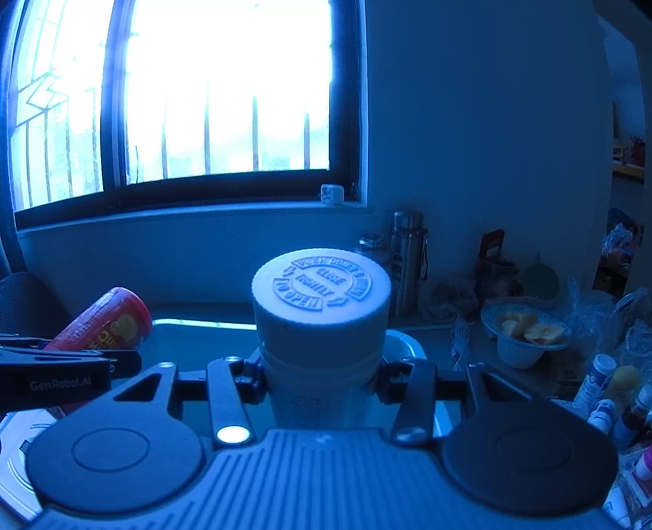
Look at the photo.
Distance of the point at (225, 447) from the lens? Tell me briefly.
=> Looks like 5.3cm.
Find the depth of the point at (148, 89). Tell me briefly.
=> Close to 67.9cm.
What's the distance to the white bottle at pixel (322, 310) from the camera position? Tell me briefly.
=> That's 7.9cm.
